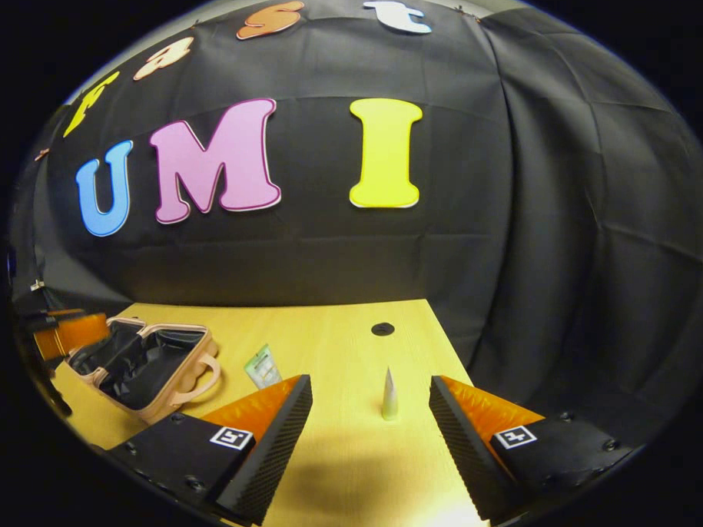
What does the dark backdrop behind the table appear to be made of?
Black fabric

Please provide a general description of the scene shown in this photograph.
A gripper with black and orange jaws is positioned over a light-coloured table holding an open case, a green and white packet or tube, and a pale pointed object. Behind the table hangs a dark cloth backdrop decorated with large colourful letters, including a blue U, a pink M and a yellow I.

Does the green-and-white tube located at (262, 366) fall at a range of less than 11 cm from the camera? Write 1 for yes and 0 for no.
0

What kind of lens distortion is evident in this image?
Strong fisheye distortion

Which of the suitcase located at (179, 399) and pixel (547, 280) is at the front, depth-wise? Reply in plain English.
It's the suitcase located at (179, 399).

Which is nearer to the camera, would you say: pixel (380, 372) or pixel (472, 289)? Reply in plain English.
Going with pixel (380, 372).

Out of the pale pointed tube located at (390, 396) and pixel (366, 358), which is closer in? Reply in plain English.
Going with the pale pointed tube located at (390, 396).

